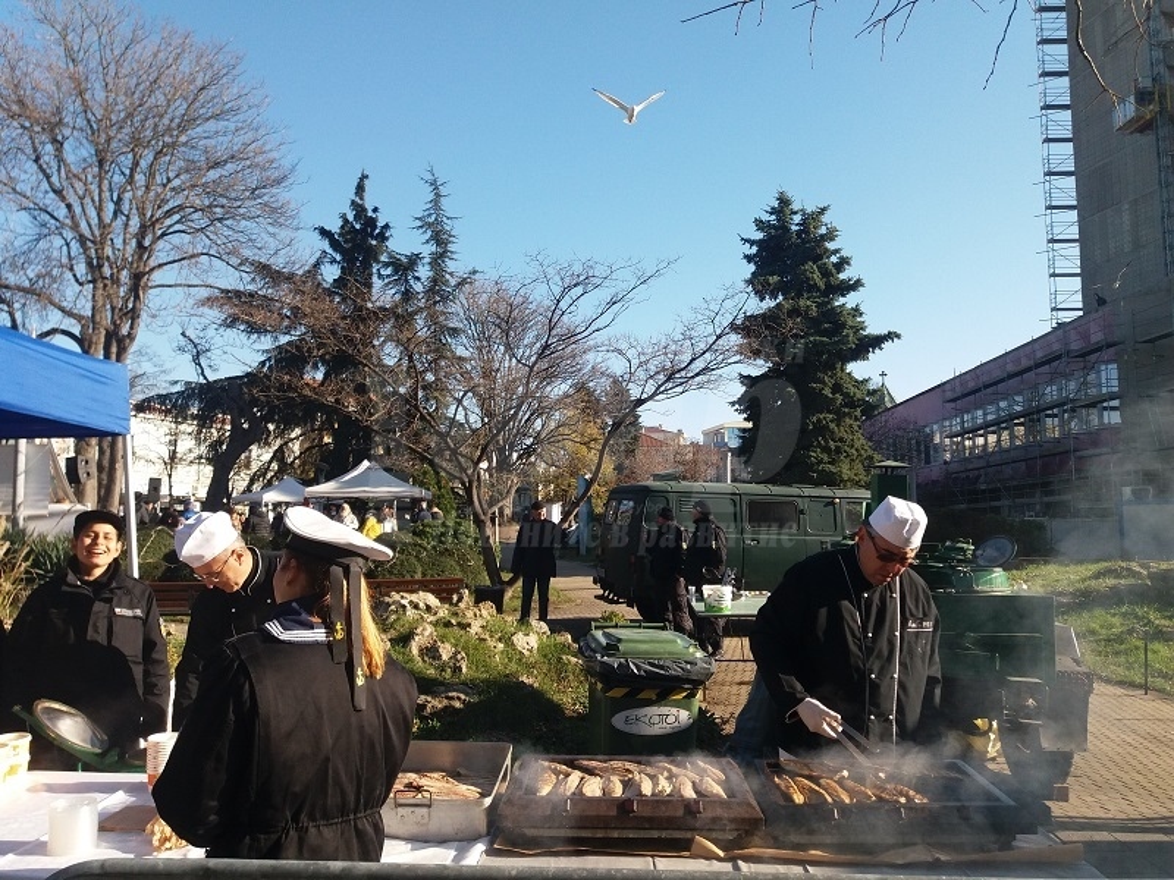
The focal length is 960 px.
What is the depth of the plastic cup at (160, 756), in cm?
301.0
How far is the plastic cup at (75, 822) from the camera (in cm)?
267.4
